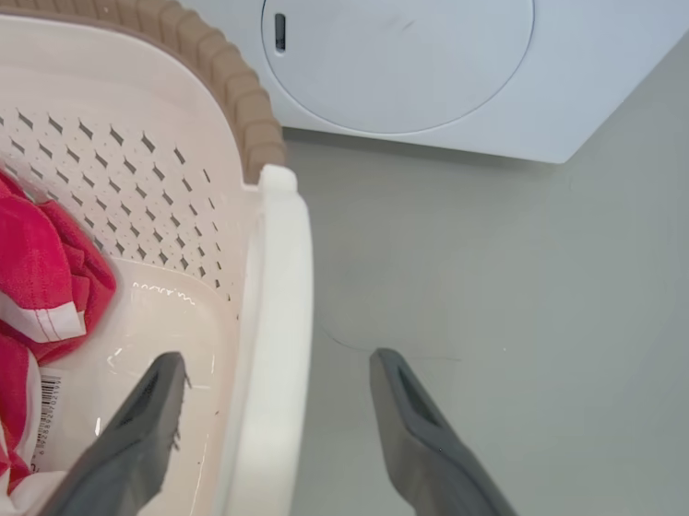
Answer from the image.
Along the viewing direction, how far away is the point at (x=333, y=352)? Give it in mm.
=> 232
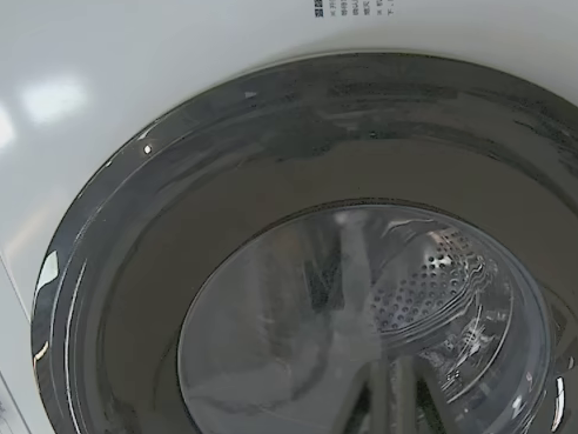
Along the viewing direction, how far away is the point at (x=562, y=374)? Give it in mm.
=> 427
